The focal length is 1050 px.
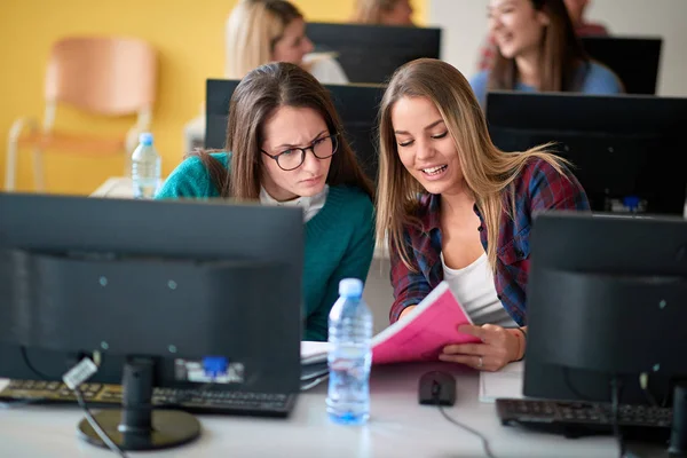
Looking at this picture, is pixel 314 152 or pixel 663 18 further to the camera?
pixel 663 18

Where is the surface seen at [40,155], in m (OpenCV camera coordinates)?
(-1.55, -0.38, 5.38)

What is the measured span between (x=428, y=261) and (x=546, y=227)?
71 cm

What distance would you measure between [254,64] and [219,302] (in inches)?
87.3

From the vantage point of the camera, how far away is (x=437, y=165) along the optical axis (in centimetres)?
208

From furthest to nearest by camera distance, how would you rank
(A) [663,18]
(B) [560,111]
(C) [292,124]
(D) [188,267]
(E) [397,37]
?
(A) [663,18] > (E) [397,37] > (B) [560,111] > (C) [292,124] > (D) [188,267]

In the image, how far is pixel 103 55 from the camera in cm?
525

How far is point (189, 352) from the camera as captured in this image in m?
1.50

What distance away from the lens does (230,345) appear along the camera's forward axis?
4.90 ft

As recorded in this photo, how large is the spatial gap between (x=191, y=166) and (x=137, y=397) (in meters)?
0.76

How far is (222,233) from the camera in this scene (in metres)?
1.49

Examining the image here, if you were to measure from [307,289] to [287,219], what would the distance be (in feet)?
2.52

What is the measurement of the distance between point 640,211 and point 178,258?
1.43 metres

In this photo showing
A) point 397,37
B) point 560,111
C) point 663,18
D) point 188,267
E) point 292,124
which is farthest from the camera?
point 663,18

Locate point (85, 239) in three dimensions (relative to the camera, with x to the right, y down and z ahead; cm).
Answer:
(-37, 2, 150)

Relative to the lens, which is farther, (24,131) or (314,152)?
(24,131)

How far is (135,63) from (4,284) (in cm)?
387

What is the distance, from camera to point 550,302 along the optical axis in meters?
1.48

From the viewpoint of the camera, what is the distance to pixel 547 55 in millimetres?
3504

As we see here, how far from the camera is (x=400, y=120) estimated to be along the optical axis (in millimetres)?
2096

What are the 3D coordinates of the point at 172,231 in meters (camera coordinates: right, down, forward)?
(-0.24, 0.00, 1.49)

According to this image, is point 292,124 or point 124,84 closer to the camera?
point 292,124

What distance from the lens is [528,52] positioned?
3.56 meters
